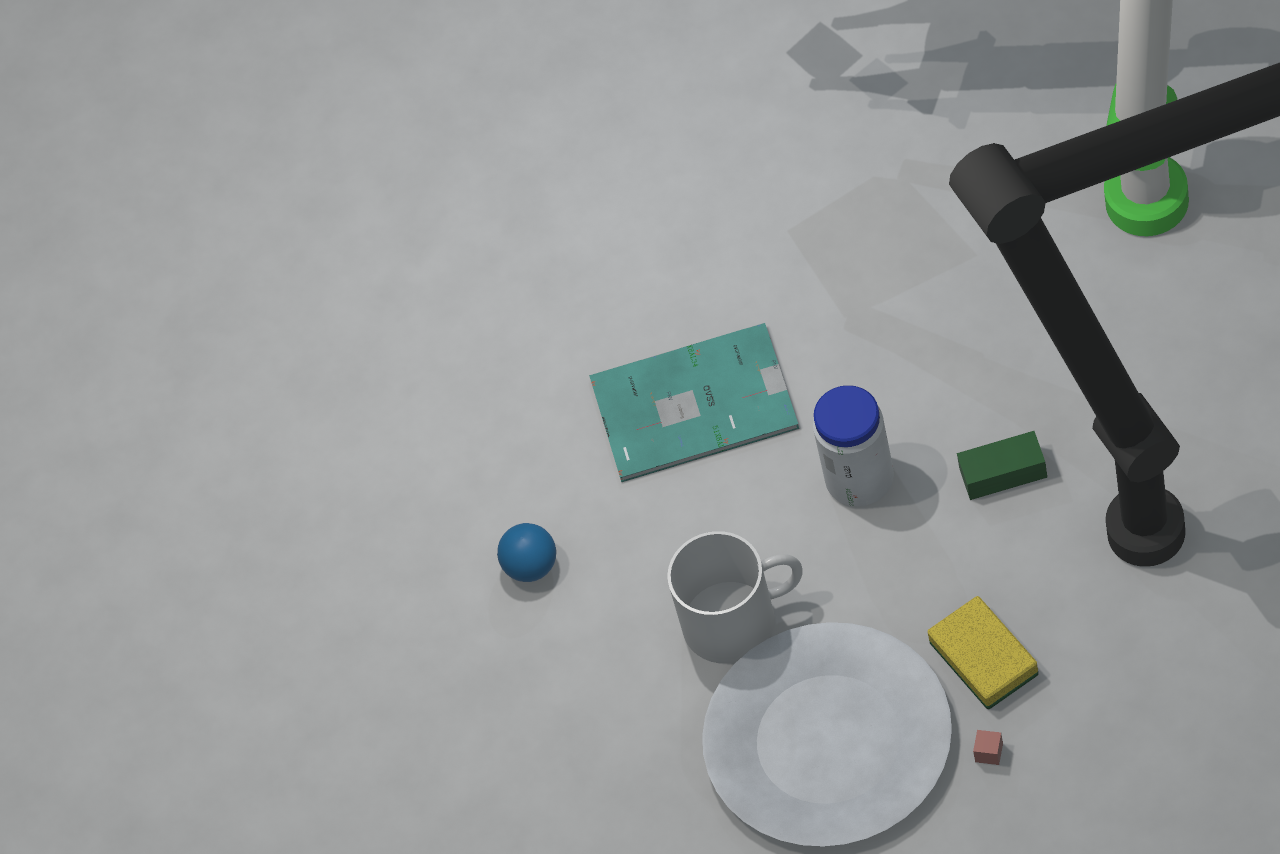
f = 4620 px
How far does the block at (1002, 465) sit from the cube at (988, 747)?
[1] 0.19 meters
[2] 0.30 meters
[2] 0.30 meters
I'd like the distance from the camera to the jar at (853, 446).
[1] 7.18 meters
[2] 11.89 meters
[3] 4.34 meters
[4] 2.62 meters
[3] 4.34 meters
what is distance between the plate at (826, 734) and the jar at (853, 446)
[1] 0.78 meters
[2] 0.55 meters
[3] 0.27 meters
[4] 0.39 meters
[3] 0.27 meters
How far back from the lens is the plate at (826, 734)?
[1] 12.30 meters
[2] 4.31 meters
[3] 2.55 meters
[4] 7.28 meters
[2] 4.31 meters
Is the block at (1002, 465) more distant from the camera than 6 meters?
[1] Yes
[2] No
[2] No
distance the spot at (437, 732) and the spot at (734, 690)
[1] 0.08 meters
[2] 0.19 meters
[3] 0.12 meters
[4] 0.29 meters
[4] 0.29 meters
